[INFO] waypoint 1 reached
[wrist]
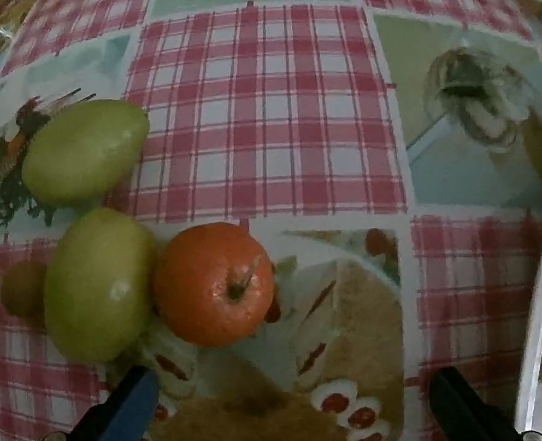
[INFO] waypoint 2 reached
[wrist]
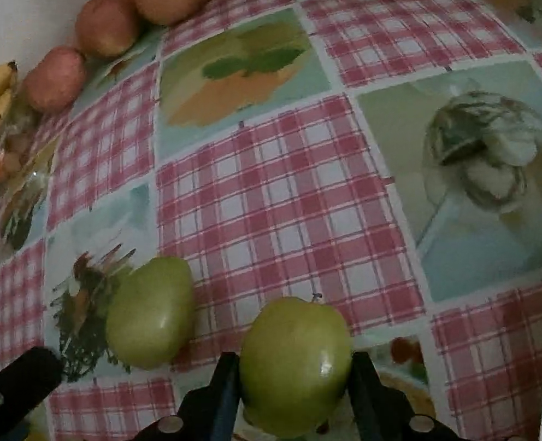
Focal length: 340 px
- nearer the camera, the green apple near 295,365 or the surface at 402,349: the green apple near 295,365
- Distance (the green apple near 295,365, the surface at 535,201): 13 centimeters
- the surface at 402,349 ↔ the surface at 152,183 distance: 17 centimeters
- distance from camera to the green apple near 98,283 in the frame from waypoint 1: 9 centimeters
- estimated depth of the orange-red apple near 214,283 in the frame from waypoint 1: 9 centimeters
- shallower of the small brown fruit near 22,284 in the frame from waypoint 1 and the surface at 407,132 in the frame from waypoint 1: the small brown fruit near 22,284 in the frame from waypoint 1
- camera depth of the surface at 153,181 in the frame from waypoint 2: 20 centimeters
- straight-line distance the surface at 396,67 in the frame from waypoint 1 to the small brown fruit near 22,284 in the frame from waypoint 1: 19 centimeters
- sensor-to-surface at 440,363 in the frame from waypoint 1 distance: 10 centimeters
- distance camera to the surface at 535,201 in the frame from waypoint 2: 12 centimeters
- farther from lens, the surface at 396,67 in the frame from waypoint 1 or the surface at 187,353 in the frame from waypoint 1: the surface at 396,67 in the frame from waypoint 1
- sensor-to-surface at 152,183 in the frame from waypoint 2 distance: 20 centimeters
